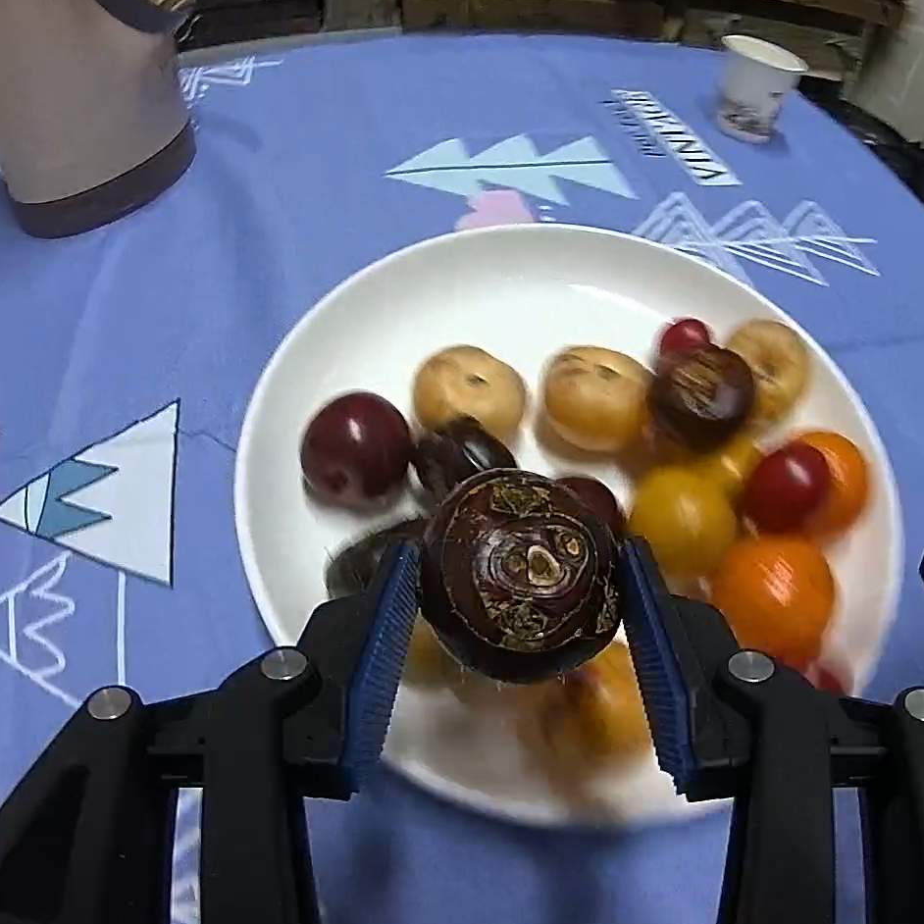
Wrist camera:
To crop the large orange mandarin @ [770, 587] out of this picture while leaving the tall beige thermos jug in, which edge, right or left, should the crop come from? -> right
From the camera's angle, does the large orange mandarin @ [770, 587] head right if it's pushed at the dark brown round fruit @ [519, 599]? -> no
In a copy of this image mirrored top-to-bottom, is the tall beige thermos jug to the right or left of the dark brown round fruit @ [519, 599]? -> left
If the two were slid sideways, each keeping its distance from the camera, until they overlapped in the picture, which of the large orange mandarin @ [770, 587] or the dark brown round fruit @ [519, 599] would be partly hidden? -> the large orange mandarin
